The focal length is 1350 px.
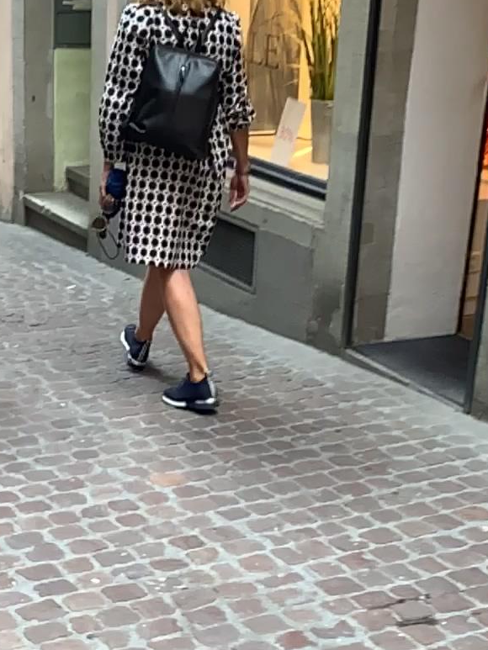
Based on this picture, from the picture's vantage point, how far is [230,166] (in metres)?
4.60

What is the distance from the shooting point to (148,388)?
4.80 meters

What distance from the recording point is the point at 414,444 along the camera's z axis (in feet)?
14.1

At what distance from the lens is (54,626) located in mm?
3038

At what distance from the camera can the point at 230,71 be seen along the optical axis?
444 cm

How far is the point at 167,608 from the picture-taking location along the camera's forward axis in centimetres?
315

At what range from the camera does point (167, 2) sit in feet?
14.3

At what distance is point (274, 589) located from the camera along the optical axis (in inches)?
128

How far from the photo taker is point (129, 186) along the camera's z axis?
4.48 metres
